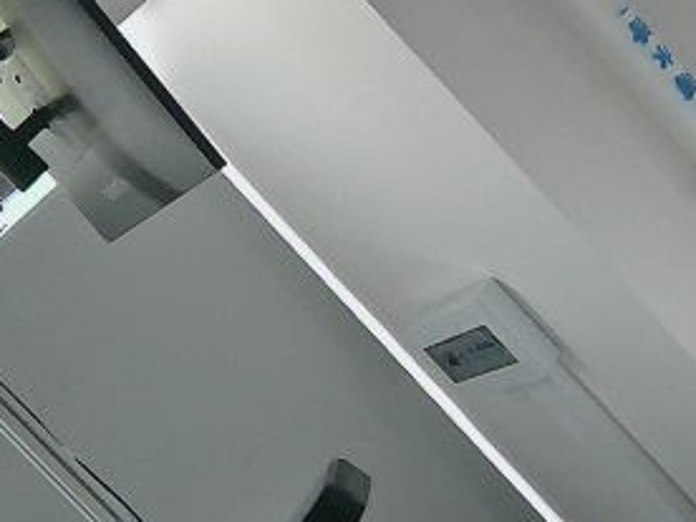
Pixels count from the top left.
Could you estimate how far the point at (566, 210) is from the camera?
2.47m.
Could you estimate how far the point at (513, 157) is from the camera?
2.43m.
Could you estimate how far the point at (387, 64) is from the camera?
2.44m.
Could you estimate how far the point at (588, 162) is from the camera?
2.52m.
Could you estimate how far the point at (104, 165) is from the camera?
1.20m.
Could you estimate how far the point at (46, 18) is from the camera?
1.04m.
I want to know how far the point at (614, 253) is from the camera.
2.50m.
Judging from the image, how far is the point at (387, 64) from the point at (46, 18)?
1.45m.
